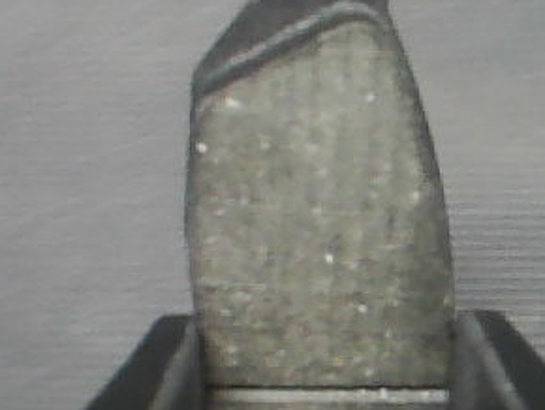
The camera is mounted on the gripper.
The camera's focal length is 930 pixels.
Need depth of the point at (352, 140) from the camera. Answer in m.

0.111

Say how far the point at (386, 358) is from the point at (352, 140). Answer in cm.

2.8

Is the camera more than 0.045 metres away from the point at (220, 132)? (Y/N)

Y

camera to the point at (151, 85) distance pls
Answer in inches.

9.0

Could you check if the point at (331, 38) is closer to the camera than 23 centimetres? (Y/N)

Y

